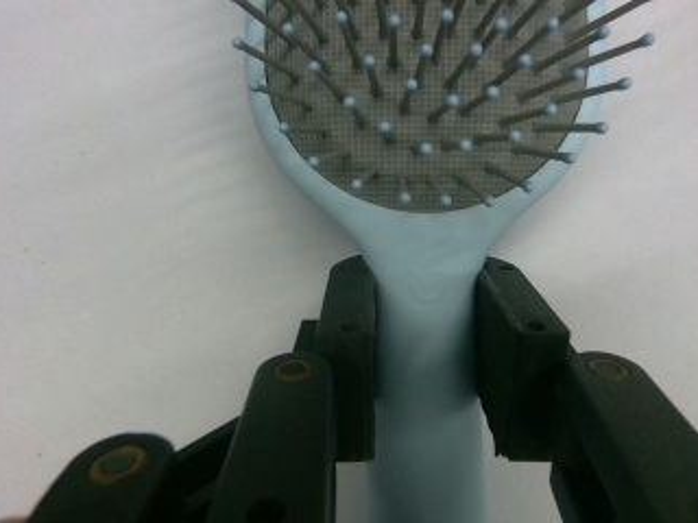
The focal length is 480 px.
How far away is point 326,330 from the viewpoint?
0.241ft

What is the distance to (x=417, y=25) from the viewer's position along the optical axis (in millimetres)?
78

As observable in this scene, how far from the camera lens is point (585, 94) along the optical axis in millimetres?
78

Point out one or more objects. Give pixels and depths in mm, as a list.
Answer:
- brush (422, 131): 84 mm

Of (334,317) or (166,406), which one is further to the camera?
(166,406)

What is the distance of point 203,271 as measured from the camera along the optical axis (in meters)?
0.12

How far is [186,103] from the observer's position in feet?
0.41

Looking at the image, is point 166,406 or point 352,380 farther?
point 166,406

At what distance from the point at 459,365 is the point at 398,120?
1.82 inches

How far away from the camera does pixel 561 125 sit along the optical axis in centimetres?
7.7

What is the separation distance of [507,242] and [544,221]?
0.01 metres

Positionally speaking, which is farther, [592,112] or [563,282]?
[563,282]

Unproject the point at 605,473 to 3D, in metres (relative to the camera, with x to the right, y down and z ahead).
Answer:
(0.030, 0.025, 0.054)

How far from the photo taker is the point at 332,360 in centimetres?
7.2

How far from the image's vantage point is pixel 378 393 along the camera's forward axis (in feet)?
0.29

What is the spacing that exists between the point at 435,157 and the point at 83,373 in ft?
0.33

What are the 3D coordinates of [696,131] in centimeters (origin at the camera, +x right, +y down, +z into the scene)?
(9.5, -3.5, 12.2)
